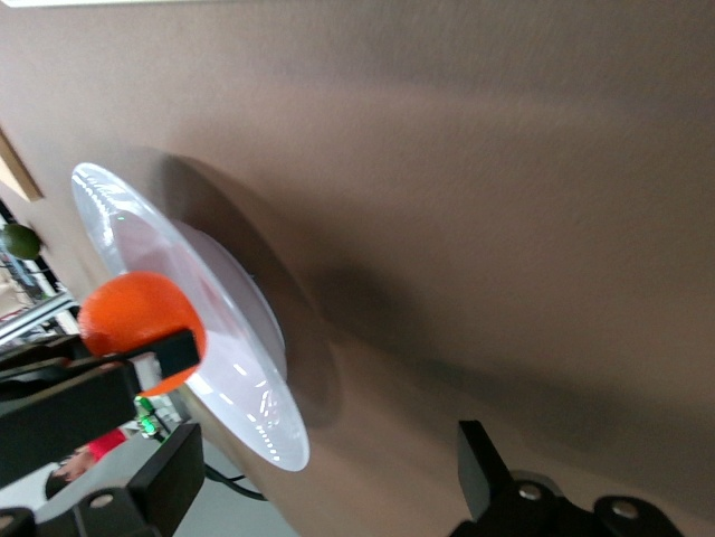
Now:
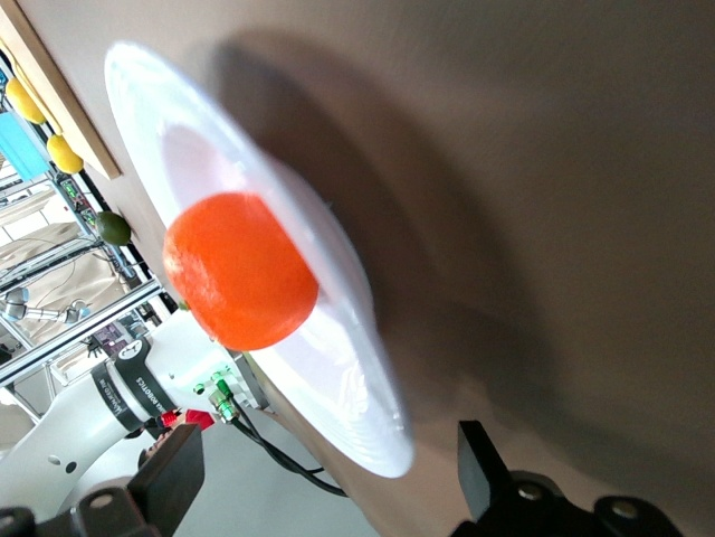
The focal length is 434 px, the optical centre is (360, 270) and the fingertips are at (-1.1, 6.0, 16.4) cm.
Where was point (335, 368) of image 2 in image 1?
[256, 390]
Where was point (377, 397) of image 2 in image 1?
[284, 413]
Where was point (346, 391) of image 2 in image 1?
[265, 408]
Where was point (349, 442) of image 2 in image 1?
[265, 447]
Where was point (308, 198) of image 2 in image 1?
[232, 269]
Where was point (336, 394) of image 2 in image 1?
[257, 410]
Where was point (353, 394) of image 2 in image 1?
[270, 410]
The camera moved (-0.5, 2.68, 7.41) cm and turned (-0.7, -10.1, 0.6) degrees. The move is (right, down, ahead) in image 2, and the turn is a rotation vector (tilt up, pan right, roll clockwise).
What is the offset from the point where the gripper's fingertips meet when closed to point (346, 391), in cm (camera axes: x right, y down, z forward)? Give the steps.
Match in image 1: (265, 408)
Lens distortion: small, but the shift is too small to rely on once the turn is undone
Depth: about 21.1 cm
Right of the camera = (x - centre x) * depth / focal length = (346 - 360) * 21.1 / 434 = -0.7 cm
Down from the camera = (y - centre y) * depth / focal length = (391 - 270) * 21.1 / 434 = 5.9 cm
Offset = (right, down, depth) - fingertips = (-0.7, 5.9, 21.1) - (-1.1, 6.0, 16.4) = (0.4, -0.1, 4.7) cm
Would the fingertips close on that exact spot? no
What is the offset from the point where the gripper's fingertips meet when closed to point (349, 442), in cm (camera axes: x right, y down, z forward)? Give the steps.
Match in image 1: (265, 447)
Lens distortion: small
With the camera's turn undone = (265, 447) rotated by (0.7, 10.1, -0.6) degrees = (345, 438)
Disparity in x = 345 - 349 = -4 px, too small to triangulate
Depth: about 21.9 cm
Right of the camera = (x - centre x) * depth / focal length = (349 - 360) * 21.9 / 434 = -0.6 cm
Down from the camera = (y - centre y) * depth / focal length = (442 - 270) * 21.9 / 434 = 8.7 cm
Offset = (right, down, depth) - fingertips = (-0.6, 8.7, 21.9) - (-1.1, 6.0, 16.4) = (0.5, 2.7, 5.5) cm
Would the fingertips close on that exact spot? no
